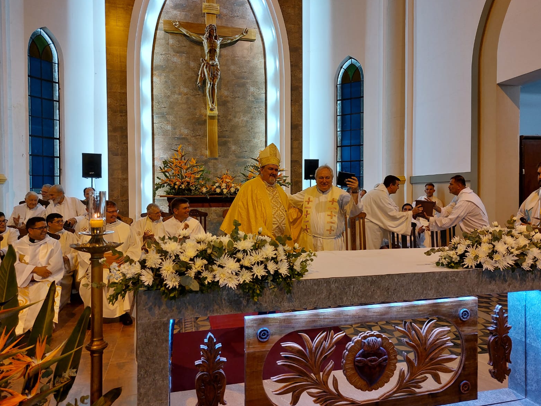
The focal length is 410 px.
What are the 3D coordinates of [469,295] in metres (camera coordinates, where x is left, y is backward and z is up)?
(-1.15, -2.35, -0.53)

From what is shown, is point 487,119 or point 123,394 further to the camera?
point 487,119

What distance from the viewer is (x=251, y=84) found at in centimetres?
1218

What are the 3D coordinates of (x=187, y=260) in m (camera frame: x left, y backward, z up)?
(0.38, -1.85, -0.26)

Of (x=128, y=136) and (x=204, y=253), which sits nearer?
(x=204, y=253)

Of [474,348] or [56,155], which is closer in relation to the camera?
[474,348]

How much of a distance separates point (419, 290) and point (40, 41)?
10980 millimetres

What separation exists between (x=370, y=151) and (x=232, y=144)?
3.95 m

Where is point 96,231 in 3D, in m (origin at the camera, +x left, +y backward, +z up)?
(0.91, -2.13, -0.15)

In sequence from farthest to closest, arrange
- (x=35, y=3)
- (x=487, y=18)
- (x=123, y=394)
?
1. (x=35, y=3)
2. (x=487, y=18)
3. (x=123, y=394)

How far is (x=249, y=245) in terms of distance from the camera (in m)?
1.98

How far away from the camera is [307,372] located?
2124 mm

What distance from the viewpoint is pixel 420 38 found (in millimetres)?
9425

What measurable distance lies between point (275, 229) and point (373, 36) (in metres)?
8.77

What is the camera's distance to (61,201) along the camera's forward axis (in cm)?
746

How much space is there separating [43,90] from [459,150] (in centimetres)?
970

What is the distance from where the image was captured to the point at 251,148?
477 inches

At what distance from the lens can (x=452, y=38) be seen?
835cm

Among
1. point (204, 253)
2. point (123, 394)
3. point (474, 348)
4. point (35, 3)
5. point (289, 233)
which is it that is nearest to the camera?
point (204, 253)

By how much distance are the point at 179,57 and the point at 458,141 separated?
7776mm

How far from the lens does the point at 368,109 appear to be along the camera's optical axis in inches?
442

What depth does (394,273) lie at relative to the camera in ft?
7.29

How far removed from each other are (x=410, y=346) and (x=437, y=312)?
25cm
